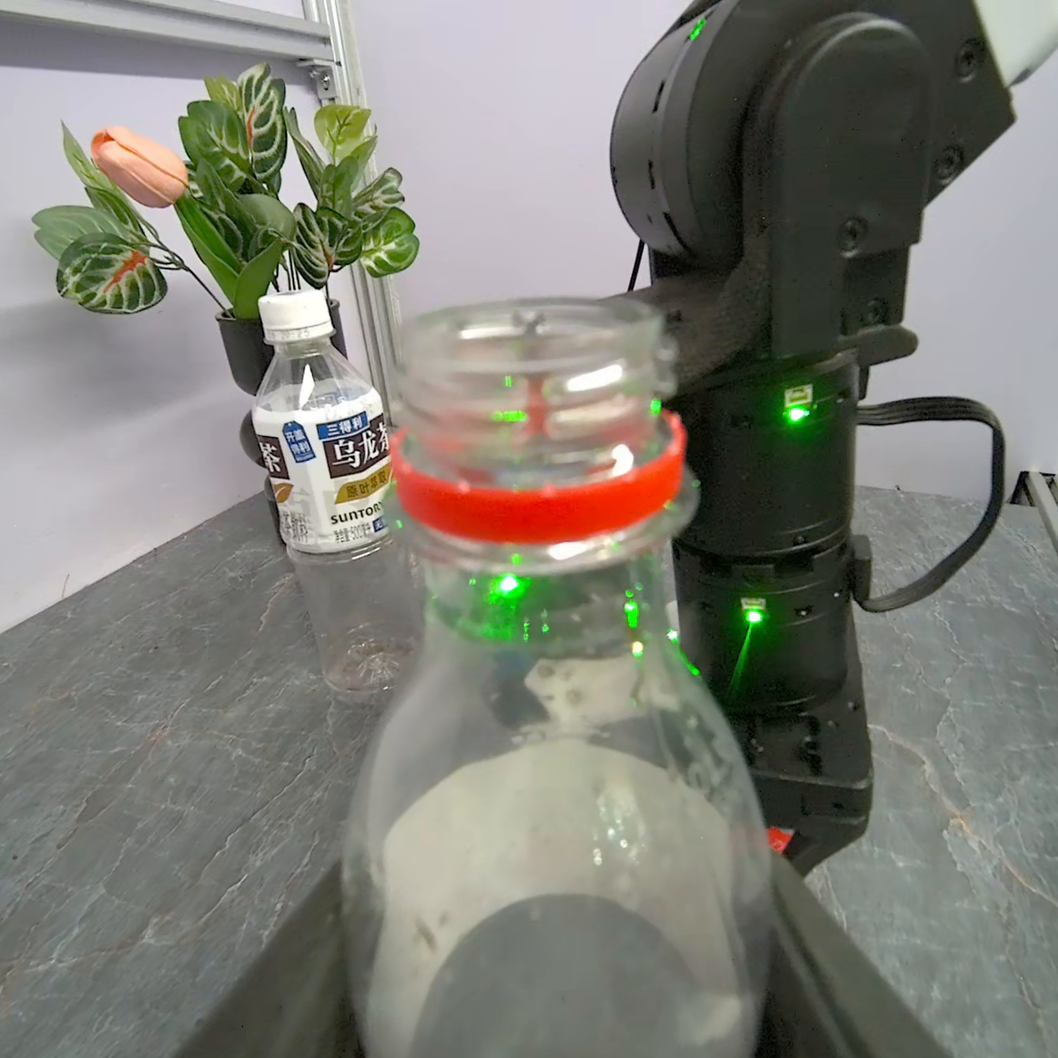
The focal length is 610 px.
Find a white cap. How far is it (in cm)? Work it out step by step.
Location: (292, 312)
Endpoints: (262, 320), (328, 311)
Span in pixels = sqrt((328 - 262)**2 + (320 - 311)**2) = 67 px
True span ~ 2.9 cm
Depth = focal length * true span / span in pixels = 610 * 2.9 / 67 = 26.4 cm
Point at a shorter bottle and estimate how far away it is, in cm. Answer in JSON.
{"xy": [316, 415], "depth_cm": 28.6}
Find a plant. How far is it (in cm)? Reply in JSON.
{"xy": [261, 244], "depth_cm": 39.2}
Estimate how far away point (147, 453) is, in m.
0.57
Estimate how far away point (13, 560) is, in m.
0.49
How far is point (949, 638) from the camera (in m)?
0.39
